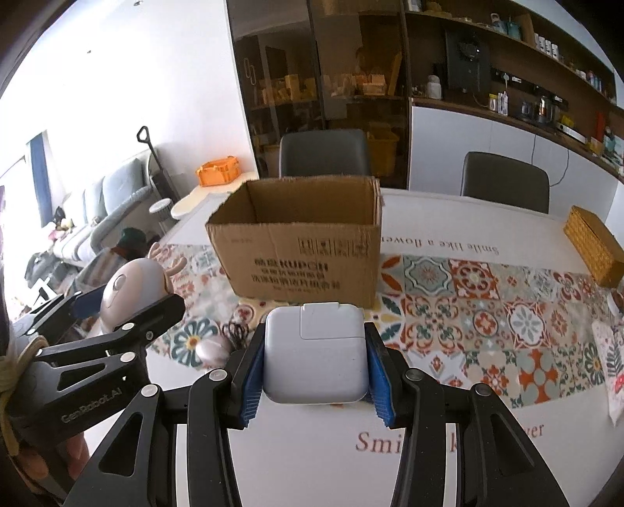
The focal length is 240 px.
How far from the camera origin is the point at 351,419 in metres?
0.240

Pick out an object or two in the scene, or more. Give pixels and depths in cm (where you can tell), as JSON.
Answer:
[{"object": "silver oval mouse", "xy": [212, 348], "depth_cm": 29.8}, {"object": "wicker basket", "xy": [594, 243]}, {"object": "box", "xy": [300, 250], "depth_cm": 28.7}, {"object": "white square power adapter", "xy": [316, 354], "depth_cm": 8.8}]

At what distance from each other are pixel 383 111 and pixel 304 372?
1264mm

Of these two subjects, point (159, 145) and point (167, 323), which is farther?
point (159, 145)

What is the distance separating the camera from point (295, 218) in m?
0.424

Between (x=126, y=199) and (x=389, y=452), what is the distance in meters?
2.258

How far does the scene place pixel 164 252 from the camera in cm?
54.9

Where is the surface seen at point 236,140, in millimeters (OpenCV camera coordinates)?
(-572, -933, 1503)

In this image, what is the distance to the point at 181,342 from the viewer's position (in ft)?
1.122

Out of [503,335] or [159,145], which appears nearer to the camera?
[503,335]

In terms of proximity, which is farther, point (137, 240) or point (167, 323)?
point (137, 240)

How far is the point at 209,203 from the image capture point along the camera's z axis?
731mm

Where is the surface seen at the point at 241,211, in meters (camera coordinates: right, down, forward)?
(-0.128, -0.098, 0.395)

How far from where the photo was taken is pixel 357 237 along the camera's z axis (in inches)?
10.23

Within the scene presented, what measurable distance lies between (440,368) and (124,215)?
215.0 cm

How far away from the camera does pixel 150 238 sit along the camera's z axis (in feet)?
6.006

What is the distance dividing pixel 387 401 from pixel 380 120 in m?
1.276

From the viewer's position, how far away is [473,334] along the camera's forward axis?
0.292 meters
